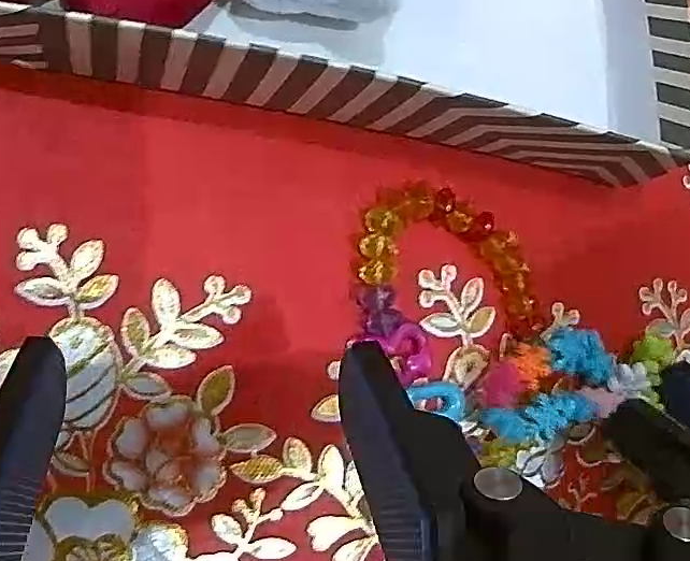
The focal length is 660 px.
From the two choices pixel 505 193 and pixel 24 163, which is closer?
pixel 24 163

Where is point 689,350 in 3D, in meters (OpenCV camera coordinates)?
(0.126, 0.028, 0.217)

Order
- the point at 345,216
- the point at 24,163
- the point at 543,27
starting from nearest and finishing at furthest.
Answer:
the point at 24,163 → the point at 345,216 → the point at 543,27

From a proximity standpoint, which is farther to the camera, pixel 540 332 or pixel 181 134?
pixel 540 332

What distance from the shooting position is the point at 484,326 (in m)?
0.19

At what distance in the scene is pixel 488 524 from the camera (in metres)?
0.08

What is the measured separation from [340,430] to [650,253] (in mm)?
125

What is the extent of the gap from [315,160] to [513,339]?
7.7cm

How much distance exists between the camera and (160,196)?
0.514ft

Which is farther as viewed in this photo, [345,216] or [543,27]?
[543,27]

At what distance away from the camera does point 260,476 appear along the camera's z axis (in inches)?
6.28

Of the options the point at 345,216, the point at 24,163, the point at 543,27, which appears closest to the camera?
the point at 24,163

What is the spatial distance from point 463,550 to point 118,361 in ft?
0.33

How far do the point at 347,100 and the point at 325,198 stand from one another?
2.9 cm

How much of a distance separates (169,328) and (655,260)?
0.16 meters

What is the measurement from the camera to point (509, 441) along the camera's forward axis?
17.7cm

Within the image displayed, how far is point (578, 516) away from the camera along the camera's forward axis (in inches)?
3.40

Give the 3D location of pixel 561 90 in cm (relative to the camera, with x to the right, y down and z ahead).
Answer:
(7.3, -5.9, 20.3)

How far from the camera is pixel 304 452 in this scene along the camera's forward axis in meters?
0.16

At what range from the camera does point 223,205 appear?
162mm

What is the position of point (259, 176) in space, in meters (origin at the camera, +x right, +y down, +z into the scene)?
(-0.022, -0.026, 0.166)

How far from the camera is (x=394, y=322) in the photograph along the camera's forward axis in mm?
171

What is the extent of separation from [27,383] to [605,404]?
0.15 meters
